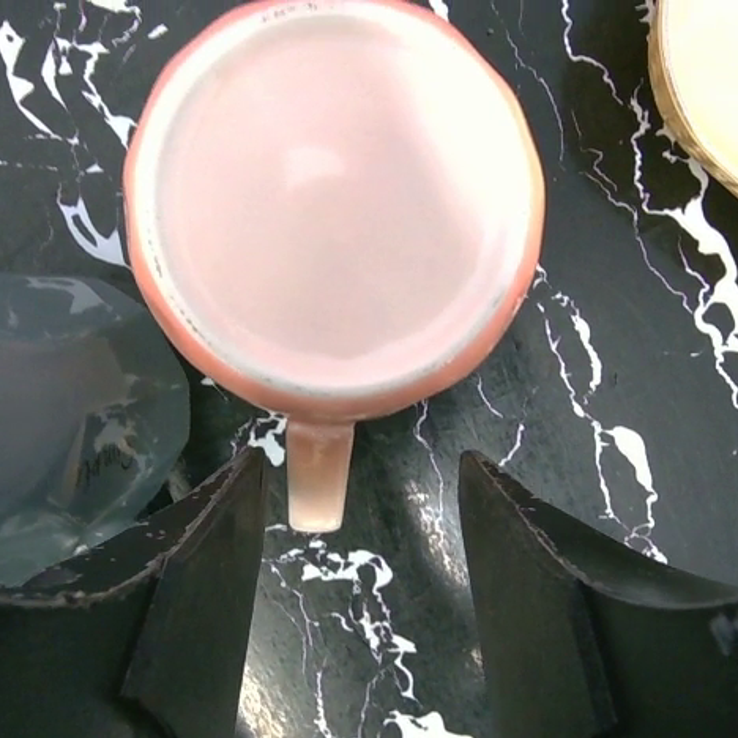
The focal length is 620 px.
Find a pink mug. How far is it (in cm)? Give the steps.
Location: (331, 205)
Opposite edges: (172, 342), (522, 114)
Size in the image = sqrt((522 - 172)^2 + (342 - 114)^2) = 418 px
Physical size: about 7.7 cm
Distance = focal length * physical size / size in the image = 620 * 7.7 / 418 = 11.4 cm
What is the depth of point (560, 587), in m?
0.070
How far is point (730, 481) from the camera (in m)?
0.219
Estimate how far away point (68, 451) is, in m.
0.121
